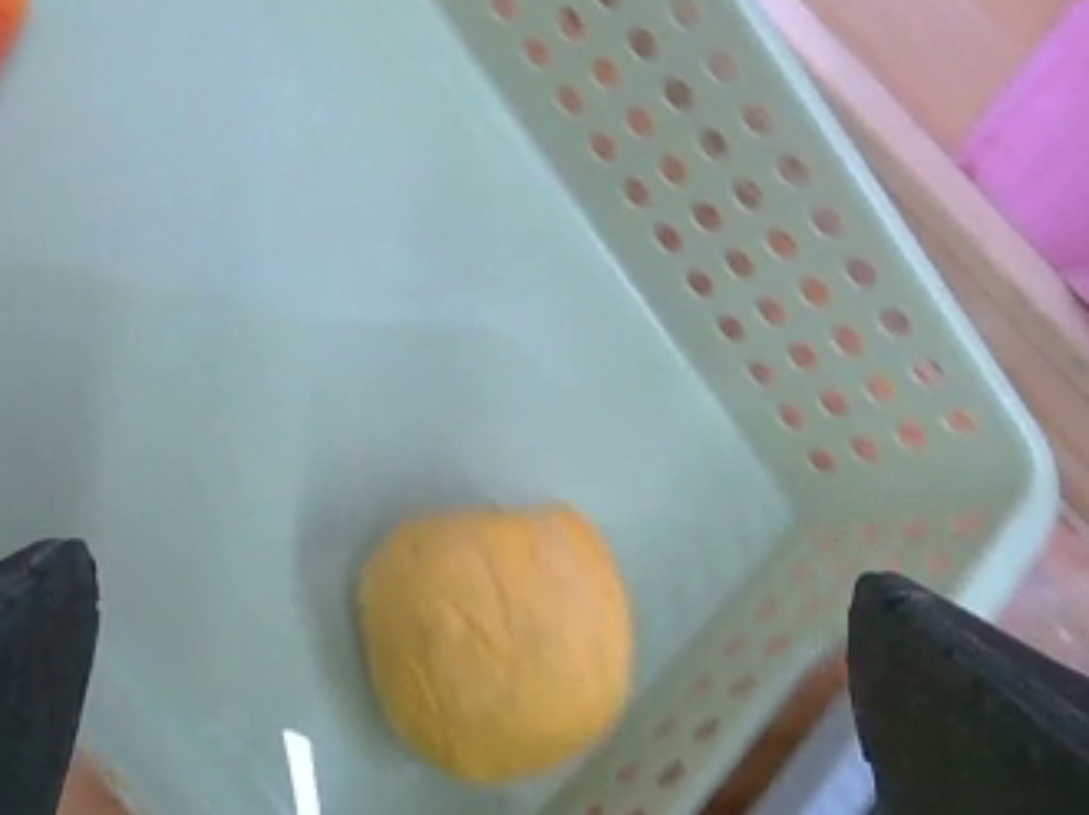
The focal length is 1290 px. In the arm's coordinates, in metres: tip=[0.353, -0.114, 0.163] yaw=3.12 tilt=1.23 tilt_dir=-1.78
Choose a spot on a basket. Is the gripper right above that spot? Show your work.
Basket: at (397, 179)
Where the gripper would land: (147, 696)
Offset right in the picture ~ 0.050 m
Offset up in the picture ~ 0.134 m
Picture right, in the arm's axes = (cos(yaw), sin(yaw)) = (cos(3.12), sin(3.12)) = (-1.000, 0.022)
Picture up, in the arm's axes = (-sin(yaw), cos(yaw)) = (-0.022, -1.000)
Move = offset right * picture right + offset up * picture up = 0.050 * (-1.000, 0.022) + 0.134 * (-0.022, -1.000) = (-0.053, -0.133) m
New position = tip + move = (0.353, -0.114) + (-0.053, -0.133) = (0.300, -0.247) m
Length of the move = sqrt((-0.053)**2 + (-0.133)**2) = 0.143 m
Lined up (within 0.02 m)? 0.143 >= 0.02, so no
